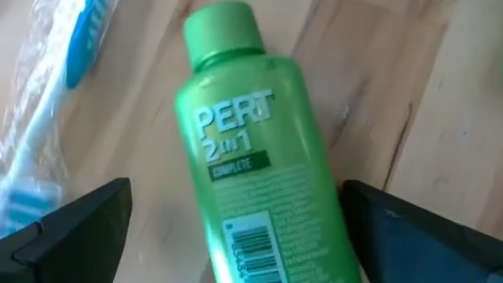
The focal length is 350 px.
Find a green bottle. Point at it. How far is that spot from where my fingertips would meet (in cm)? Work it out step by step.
Where the fingertips would meet: pixel (237, 202), depth ≈ 11.0 cm
Green bottle: pixel (262, 192), depth ≈ 8.6 cm
Ahead = object depth − fingertip depth = 8.6 − 11.0 = -2.4 cm
Right of the fingertips ≈ 0.4 cm
Down from the fingertips ≈ -0.6 cm
Straight-line distance = √(ahead² + right² + down²) = √((-2.4)² + 0.4² + (-0.6)²) = 2.5 cm
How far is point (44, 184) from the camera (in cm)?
10.8
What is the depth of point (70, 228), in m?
0.07
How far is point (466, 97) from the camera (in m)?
0.10
